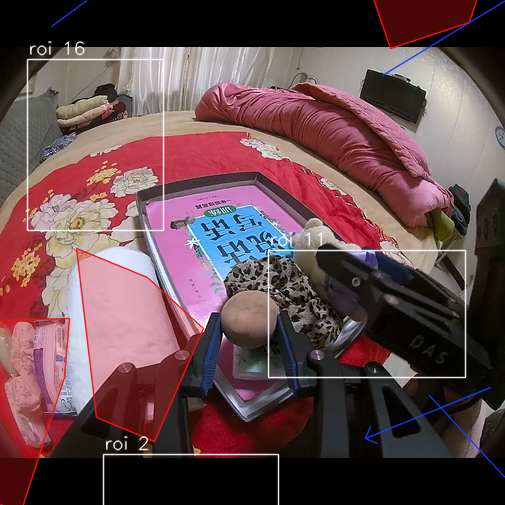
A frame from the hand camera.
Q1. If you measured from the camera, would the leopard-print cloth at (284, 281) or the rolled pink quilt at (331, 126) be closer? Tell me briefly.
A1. The leopard-print cloth, by the look of it.

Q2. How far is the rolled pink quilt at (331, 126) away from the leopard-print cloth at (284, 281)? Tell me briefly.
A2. Close to 70.7cm.

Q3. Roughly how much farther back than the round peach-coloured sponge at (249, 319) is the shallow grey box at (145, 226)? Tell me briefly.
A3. Roughly 11.0cm farther from the camera.

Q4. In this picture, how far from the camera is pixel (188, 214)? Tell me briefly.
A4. Depth: 26.4cm.

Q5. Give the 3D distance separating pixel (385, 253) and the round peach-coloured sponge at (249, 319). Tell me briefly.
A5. About 34.2cm, straight-line.

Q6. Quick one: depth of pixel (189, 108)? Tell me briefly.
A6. Estimated at 187.3cm.

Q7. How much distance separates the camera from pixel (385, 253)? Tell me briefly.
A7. Depth: 31.3cm.

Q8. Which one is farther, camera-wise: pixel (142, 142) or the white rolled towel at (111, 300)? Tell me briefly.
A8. Pixel (142, 142) is farther.

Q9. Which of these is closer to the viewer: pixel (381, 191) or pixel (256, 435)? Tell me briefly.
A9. That would be pixel (256, 435).

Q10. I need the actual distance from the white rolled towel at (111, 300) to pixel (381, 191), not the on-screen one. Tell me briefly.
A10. Around 67.7cm.

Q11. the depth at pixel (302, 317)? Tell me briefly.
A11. Its depth is about 13.4cm.

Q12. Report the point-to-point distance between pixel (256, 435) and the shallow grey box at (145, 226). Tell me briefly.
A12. ~25.5cm

